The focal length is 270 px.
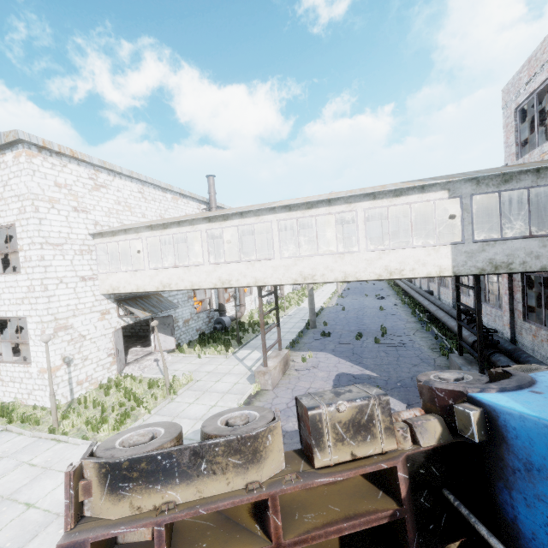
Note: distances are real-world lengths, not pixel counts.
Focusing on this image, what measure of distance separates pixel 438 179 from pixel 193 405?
40.2ft

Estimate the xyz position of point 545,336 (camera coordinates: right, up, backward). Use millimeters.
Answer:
(10557, -2411, -10641)

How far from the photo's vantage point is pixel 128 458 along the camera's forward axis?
3668mm

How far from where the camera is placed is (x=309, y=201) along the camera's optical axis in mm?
10234

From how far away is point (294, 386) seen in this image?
38.7 ft

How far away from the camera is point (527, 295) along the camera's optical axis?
12.0m

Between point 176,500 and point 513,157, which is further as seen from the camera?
point 513,157

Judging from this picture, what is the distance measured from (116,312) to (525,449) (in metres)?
16.1

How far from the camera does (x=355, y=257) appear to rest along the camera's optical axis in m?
9.84

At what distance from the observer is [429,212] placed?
39.9 ft

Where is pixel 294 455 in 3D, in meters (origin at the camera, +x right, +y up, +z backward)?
(0.35, -3.03, -4.56)

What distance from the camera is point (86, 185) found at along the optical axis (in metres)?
13.5

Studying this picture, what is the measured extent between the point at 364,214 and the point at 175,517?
30.2 feet

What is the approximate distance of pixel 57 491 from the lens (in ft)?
22.9

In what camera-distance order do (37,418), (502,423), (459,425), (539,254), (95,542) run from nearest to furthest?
(95,542) → (502,423) → (459,425) → (539,254) → (37,418)

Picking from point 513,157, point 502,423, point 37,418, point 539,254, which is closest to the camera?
point 502,423

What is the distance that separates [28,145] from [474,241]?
56.3 ft

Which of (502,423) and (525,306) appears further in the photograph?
(525,306)

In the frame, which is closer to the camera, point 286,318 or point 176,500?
point 176,500

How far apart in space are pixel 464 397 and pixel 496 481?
1163 mm

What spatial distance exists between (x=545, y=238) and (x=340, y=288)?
1544 inches

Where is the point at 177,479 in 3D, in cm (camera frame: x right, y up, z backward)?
(-131, -281, -374)

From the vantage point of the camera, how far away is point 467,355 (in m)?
11.5
